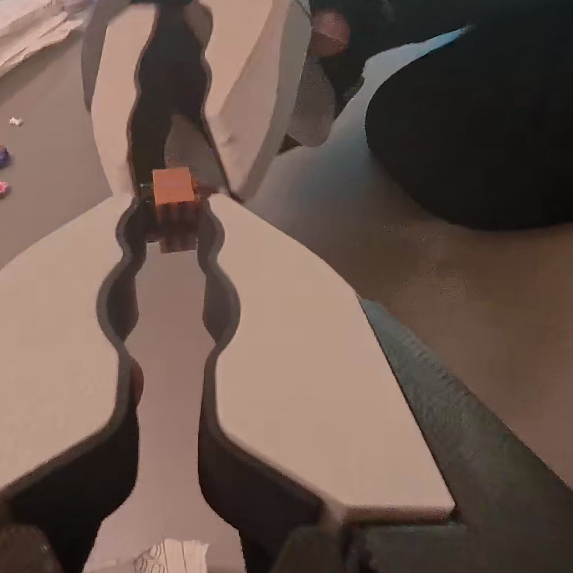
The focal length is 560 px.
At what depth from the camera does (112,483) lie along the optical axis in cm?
7.1

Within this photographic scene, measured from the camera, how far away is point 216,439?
0.236 ft

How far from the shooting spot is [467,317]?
0.22 metres

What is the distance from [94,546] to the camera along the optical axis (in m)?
0.19
